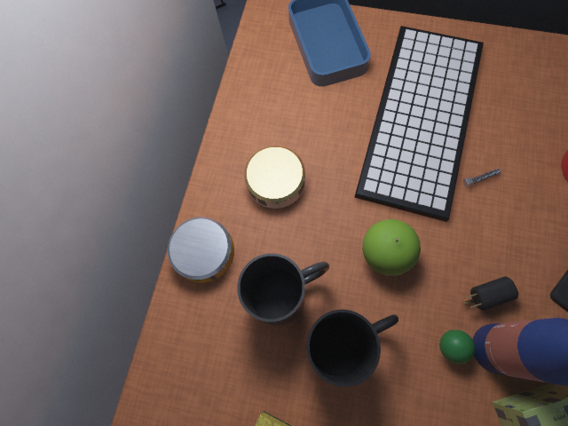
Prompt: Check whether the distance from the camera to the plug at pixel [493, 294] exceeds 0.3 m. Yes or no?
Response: Yes

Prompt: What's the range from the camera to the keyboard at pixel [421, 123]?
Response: 0.589 m

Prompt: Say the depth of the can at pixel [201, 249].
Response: 0.526 m

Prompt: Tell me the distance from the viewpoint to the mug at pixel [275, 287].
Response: 0.537 m

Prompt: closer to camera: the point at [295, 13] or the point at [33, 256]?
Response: The point at [33, 256]

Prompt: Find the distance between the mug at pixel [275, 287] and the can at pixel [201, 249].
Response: 0.111 m

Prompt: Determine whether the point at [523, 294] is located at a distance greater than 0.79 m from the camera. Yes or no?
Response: No

